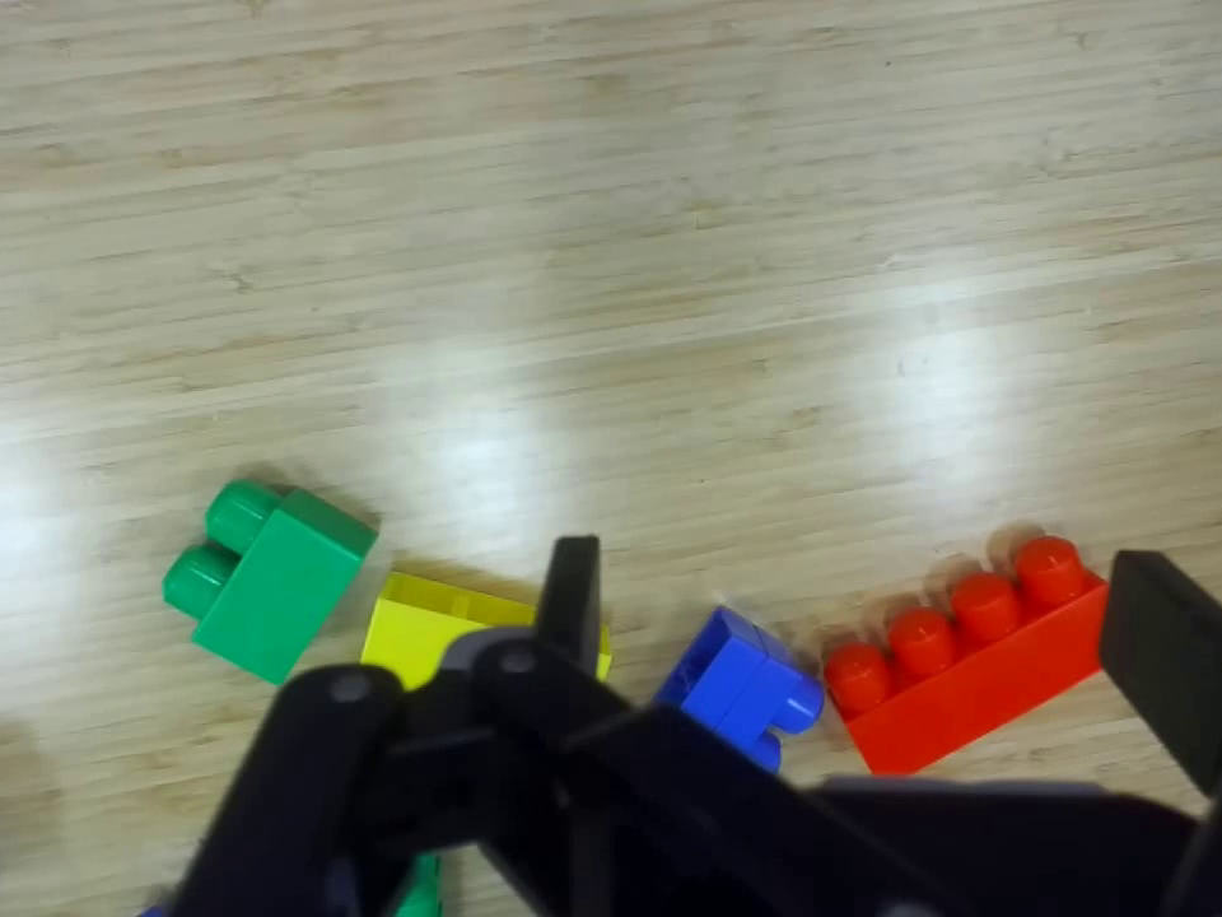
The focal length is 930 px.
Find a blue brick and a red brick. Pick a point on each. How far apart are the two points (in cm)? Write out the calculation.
Blue brick: at (733, 683), depth ≈ 39.4 cm
Red brick: at (983, 683), depth ≈ 40.4 cm
Difference across the image ≈ 10.9 cm
Depth difference = 40.4 − 39.4 = 1.0 cm
Total distance = √(difference across the image² + depth difference²) = √(10.9² + 1.0²) = 10.9 cm
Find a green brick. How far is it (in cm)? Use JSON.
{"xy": [290, 580], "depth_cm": 35.2}
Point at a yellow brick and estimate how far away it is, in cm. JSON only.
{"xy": [425, 629], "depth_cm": 36.5}
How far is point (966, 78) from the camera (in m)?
0.371
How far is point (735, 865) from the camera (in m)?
0.077
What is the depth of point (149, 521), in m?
0.371
